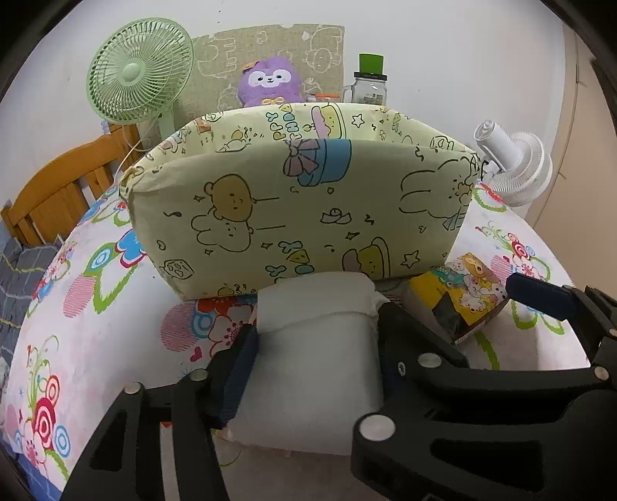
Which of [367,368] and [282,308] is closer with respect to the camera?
[367,368]

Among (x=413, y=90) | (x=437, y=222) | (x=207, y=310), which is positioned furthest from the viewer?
(x=413, y=90)

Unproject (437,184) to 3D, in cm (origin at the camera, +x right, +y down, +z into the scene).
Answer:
(6.5, -4.4, 10.5)

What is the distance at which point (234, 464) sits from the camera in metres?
0.09

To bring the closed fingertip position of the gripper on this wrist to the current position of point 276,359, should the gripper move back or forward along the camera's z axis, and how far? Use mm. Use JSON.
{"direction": "back", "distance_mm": 31}

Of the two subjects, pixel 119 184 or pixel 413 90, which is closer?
pixel 119 184

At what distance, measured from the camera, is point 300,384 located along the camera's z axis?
8.5 centimetres

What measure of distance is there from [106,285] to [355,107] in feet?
0.99

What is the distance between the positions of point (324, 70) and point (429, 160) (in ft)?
1.84

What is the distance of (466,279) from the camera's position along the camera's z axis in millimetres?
134

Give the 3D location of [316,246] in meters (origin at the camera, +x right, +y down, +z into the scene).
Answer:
(0.003, -0.012, 0.127)

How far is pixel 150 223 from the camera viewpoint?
9.6 centimetres

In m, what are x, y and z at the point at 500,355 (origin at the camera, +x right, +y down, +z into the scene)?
(0.131, 0.060, 0.117)

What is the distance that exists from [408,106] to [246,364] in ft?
2.40

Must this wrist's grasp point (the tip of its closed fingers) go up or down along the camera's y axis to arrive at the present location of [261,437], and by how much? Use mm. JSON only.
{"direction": "down", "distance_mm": 36}

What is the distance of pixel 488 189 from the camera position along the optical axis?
287 millimetres

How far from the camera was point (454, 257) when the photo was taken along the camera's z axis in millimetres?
181

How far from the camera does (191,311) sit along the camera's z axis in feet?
0.49

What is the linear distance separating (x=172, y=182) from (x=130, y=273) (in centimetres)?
14.9

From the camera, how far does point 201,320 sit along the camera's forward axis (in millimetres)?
145

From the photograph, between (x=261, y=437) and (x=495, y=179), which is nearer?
(x=261, y=437)

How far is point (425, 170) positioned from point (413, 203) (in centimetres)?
2.0

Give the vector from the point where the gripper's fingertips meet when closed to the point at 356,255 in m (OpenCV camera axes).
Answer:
(0.027, -0.043, 0.006)

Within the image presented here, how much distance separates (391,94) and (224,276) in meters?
0.66

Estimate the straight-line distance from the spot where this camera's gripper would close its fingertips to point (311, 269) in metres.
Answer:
0.04

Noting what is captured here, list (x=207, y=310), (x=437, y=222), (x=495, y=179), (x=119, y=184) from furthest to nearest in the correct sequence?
(x=495, y=179) → (x=207, y=310) → (x=437, y=222) → (x=119, y=184)

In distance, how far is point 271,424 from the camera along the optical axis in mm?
79
